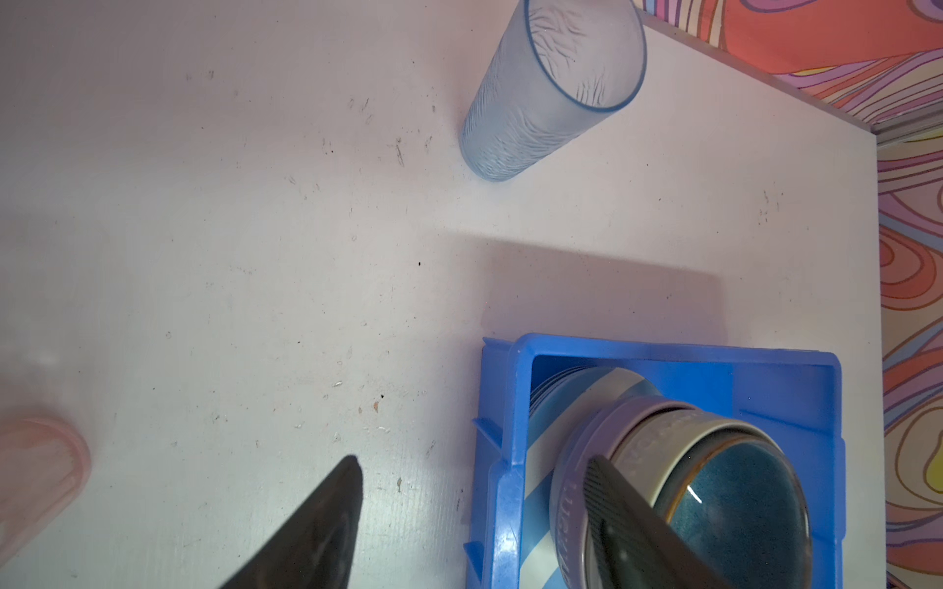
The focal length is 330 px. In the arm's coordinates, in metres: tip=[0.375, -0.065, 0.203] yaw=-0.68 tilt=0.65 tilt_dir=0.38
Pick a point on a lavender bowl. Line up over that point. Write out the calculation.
Lavender bowl: pixel (564, 490)
Spot straight below the gripper: (389, 376)
Gap right in the image ≈ 0.102 m
Gap up in the image ≈ -0.061 m
Image right, in the arm's axes = (cos(yaw), sin(yaw)) = (cos(-0.68), sin(-0.68)) = (0.778, -0.629)
Image up, in the arm's axes = (-sin(yaw), cos(yaw)) = (0.629, 0.778)
Move = gap right * image right + gap up * image up = 0.102 * (0.778, -0.629) + (-0.061) * (0.629, 0.778) = (0.041, -0.112) m
Goal = tip + move = (0.375, -0.065) + (0.041, -0.112) = (0.416, -0.177) m
Distance to move = sqrt(0.041^2 + (-0.112)^2) = 0.119 m
Lined up to begin with (within 0.02 m)? 0.119 >= 0.02, so no
